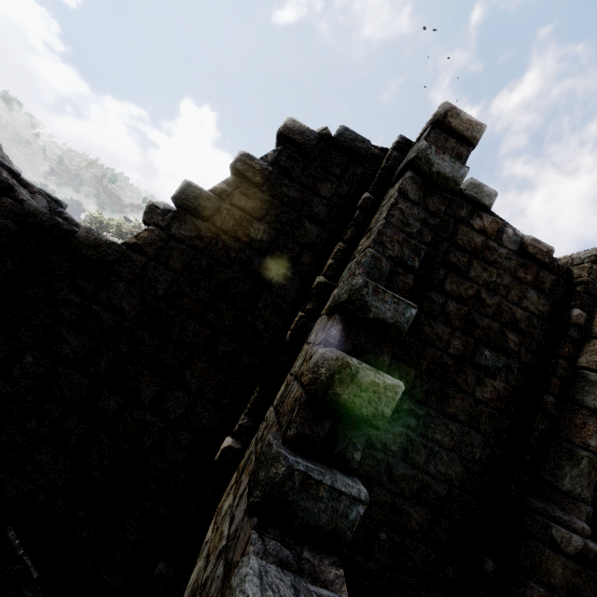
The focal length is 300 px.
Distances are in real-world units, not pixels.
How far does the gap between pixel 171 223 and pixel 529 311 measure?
6.45 meters

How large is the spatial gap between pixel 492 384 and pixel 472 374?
40 centimetres

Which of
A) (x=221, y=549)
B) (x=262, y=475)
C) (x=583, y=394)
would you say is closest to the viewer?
(x=262, y=475)

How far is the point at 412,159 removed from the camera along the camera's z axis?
4.14 metres

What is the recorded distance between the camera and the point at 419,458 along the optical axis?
476 centimetres

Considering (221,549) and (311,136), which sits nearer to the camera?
(221,549)

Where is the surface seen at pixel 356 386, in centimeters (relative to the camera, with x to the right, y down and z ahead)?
(52, 79, 267)

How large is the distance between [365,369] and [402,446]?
2867 mm

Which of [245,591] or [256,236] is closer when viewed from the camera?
[245,591]

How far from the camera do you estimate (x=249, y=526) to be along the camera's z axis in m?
2.17

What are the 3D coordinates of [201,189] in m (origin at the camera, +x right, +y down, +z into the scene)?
(-1.55, -1.73, 4.74)

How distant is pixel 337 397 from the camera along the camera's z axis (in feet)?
8.60

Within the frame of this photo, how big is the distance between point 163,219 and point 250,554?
4405mm

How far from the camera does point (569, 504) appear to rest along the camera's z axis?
437cm

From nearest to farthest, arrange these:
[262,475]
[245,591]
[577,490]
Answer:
[245,591]
[262,475]
[577,490]

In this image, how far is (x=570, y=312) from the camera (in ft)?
17.5

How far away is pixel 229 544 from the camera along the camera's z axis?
8.02 ft

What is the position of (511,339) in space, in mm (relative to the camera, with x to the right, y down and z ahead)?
(3810, 725, 5336)

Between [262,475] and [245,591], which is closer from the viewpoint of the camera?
[245,591]

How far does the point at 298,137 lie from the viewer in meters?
5.16

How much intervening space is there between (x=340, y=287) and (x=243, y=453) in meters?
2.63

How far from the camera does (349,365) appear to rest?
2.68 metres

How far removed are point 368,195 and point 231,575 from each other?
4907 mm
